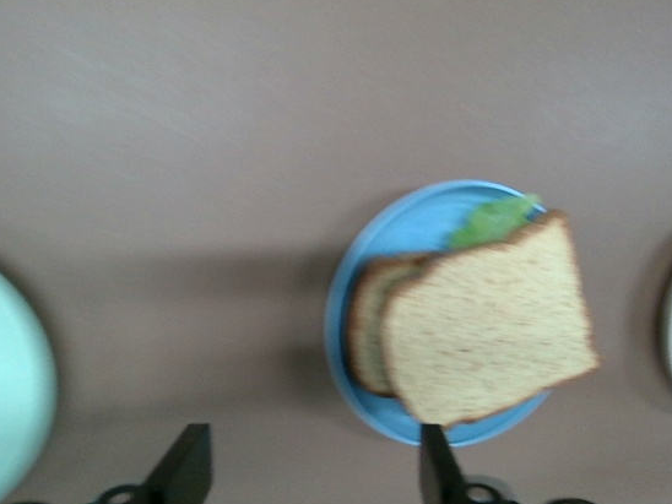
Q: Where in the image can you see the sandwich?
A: (x=488, y=319)
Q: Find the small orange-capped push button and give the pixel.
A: I don't see the small orange-capped push button anywhere in the frame.
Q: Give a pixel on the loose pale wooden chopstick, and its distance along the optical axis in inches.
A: I don't see any loose pale wooden chopstick in this image.
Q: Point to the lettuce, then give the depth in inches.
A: (x=496, y=218), 13 inches
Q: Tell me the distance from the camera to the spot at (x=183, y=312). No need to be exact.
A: 12 inches
